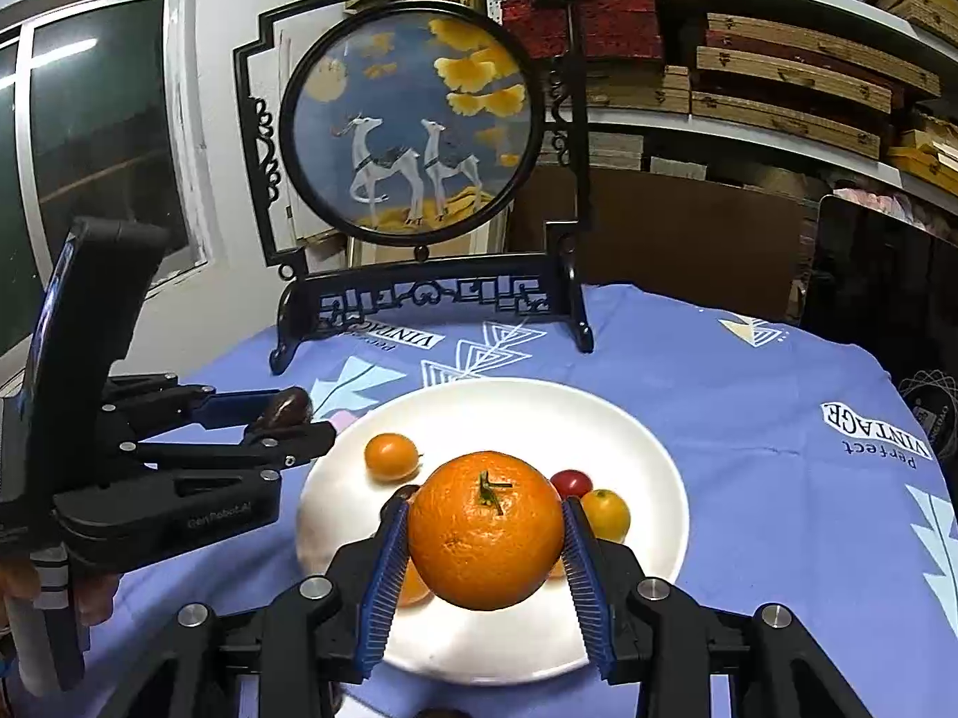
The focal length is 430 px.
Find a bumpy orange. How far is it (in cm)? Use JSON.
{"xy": [485, 529], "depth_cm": 9.8}
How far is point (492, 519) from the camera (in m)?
0.099
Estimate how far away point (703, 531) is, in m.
0.259
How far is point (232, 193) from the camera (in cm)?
107.9
